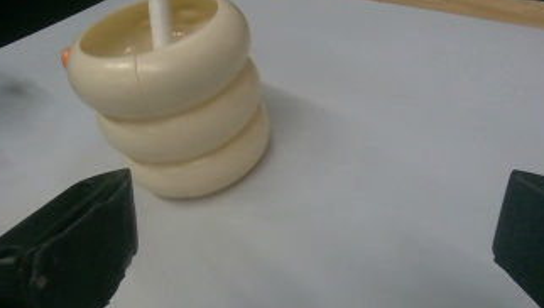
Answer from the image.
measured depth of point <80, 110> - 34.2 cm
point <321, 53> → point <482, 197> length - 19.5 cm
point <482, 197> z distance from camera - 19.9 cm
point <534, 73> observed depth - 26.5 cm
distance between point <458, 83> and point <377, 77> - 6.0 cm
